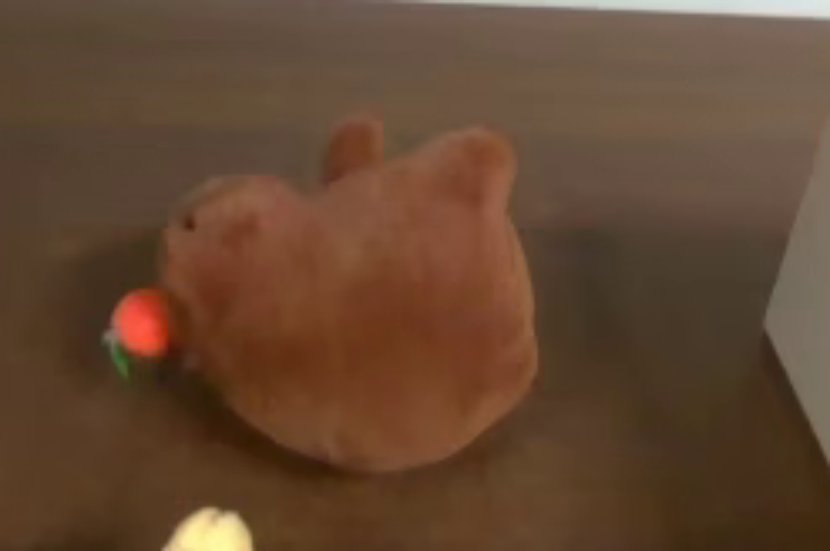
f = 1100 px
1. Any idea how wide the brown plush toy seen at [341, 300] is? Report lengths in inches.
3 in
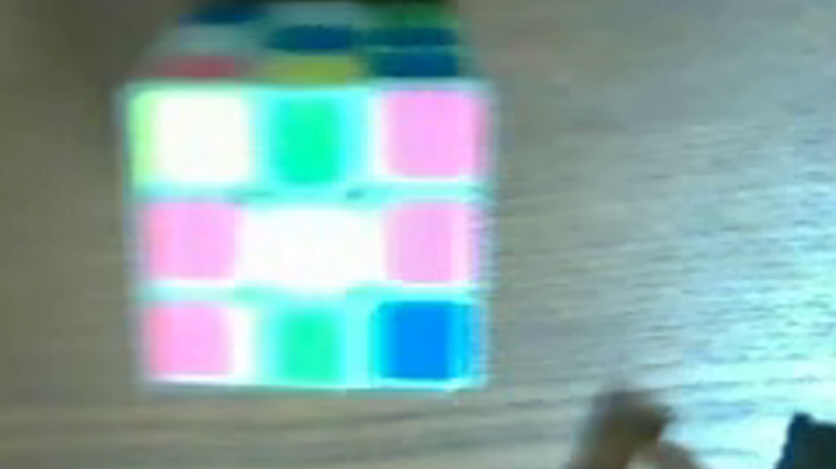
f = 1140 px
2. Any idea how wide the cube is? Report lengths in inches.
2 in
